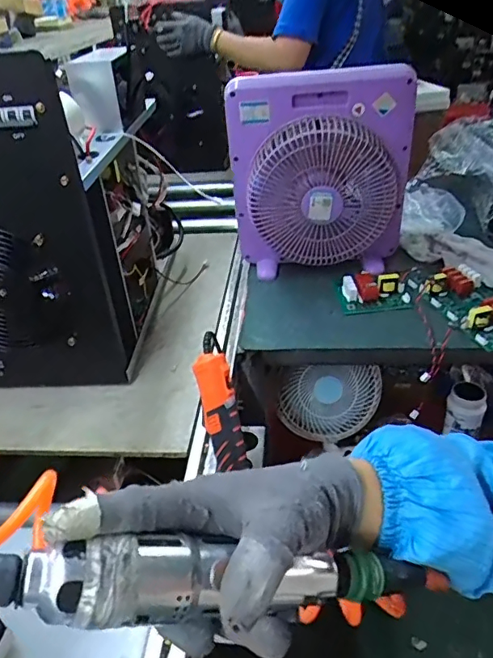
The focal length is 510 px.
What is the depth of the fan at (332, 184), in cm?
88.6
